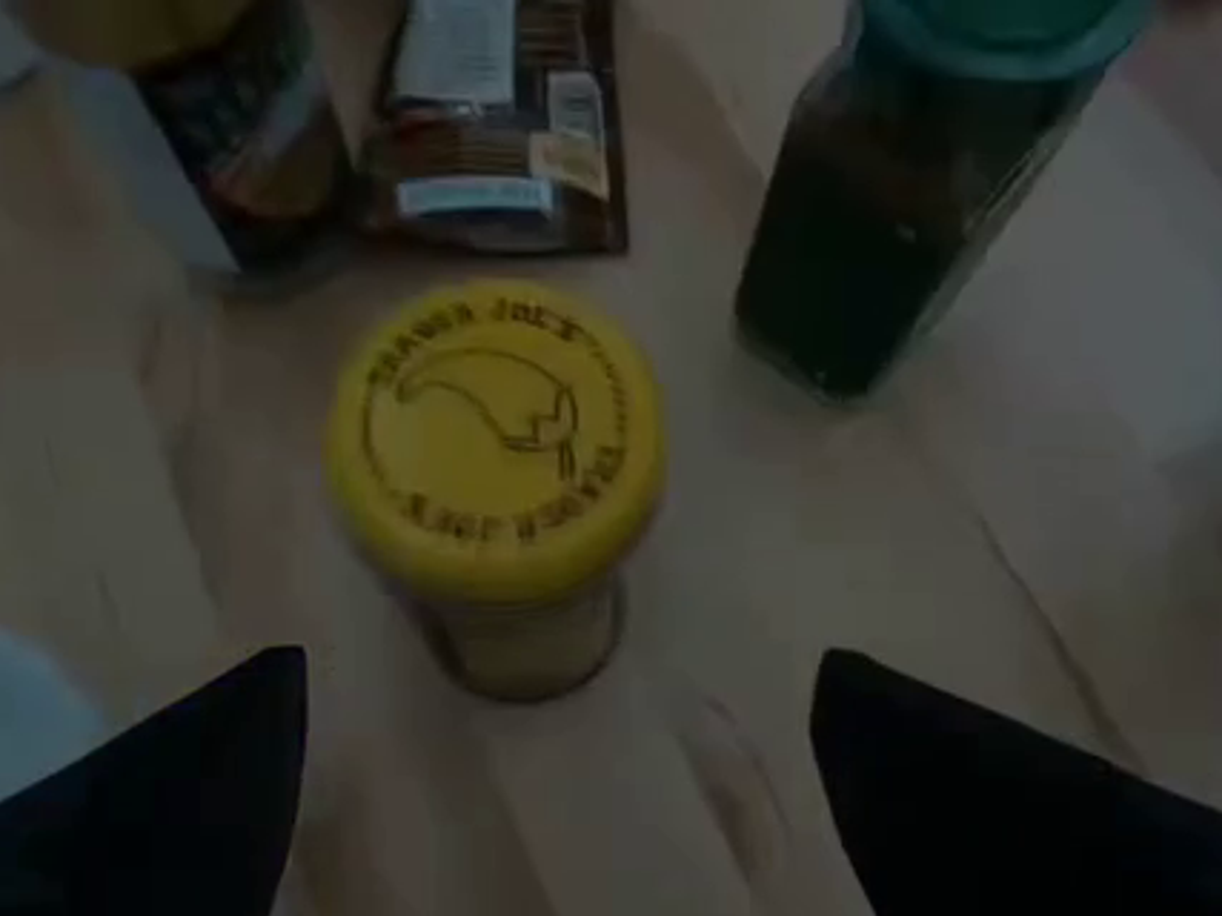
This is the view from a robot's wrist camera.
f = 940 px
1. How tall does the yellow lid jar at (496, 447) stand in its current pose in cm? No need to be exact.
I'd say 11cm.
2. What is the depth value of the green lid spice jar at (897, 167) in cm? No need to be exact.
The green lid spice jar at (897, 167) sits about 17cm away.
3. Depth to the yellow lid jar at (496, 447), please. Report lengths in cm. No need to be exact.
It's about 13cm away.
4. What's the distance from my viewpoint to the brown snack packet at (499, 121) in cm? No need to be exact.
It's about 27cm away.
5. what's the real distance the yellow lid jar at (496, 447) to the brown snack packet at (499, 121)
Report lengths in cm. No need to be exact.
The distance is about 17cm.
